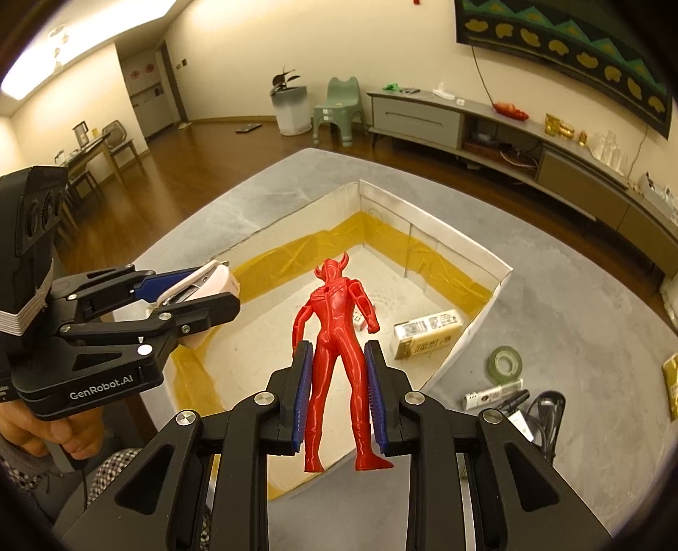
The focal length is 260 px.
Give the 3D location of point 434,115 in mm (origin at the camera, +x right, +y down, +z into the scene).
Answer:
(568, -945, 1206)

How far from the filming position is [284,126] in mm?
2089

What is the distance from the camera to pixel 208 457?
63 mm

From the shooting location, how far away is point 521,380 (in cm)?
23.3

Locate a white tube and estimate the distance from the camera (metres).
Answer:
[492, 394], 0.233 metres

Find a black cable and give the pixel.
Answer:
[547, 411]

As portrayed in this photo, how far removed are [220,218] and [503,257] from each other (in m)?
0.569

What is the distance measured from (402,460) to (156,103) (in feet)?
19.993

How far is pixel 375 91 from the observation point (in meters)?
1.362

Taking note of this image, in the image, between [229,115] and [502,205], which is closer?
[502,205]

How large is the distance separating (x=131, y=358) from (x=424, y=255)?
302 millimetres

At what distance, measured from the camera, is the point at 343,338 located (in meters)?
0.117

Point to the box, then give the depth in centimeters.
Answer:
[487,263], 22.8 centimeters

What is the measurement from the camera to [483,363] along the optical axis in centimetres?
27.1

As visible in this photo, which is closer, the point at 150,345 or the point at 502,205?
the point at 150,345

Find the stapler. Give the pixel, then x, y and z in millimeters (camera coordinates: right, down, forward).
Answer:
[208, 280], at (-80, 0, 152)

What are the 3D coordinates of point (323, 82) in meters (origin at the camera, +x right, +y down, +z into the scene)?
(-0.098, -1.720, 1.800)

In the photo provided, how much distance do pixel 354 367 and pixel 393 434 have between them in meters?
0.042

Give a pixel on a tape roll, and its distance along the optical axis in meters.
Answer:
[504,360], 0.259 meters

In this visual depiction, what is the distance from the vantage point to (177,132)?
140.29 inches

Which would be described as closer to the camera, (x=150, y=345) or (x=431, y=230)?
(x=150, y=345)

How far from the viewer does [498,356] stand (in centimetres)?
26.5
